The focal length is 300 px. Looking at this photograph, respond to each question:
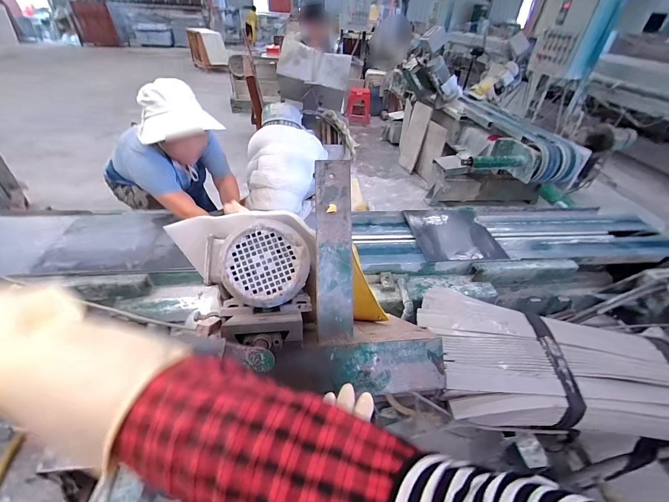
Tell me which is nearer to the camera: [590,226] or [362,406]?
[362,406]

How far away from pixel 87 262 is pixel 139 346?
81.9 cm

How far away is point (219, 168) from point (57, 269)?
574 mm

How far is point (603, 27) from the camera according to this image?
1.637 metres

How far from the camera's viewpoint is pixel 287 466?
187 millimetres

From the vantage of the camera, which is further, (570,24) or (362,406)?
(570,24)

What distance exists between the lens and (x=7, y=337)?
0.245 m

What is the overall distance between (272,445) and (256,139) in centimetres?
111.3

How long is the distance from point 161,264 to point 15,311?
69.5 centimetres

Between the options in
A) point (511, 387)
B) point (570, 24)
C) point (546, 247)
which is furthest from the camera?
point (570, 24)

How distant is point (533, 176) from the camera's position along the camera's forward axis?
2.382m

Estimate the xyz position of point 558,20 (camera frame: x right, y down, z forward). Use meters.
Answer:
(1.424, -1.462, 1.888)

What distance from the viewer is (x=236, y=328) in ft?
1.436

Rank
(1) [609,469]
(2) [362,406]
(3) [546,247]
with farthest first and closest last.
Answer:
1. (3) [546,247]
2. (1) [609,469]
3. (2) [362,406]

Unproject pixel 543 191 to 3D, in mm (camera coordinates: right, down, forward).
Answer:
(1494, -427, 2125)

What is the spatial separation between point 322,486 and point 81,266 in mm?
986

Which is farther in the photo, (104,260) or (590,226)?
(590,226)

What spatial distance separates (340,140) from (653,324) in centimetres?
133.4

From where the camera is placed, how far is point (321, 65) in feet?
3.302

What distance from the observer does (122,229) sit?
100.1 centimetres

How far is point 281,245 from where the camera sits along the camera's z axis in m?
0.503

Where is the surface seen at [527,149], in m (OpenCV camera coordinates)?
(1.454, -0.765, 2.237)

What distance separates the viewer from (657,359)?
0.767m
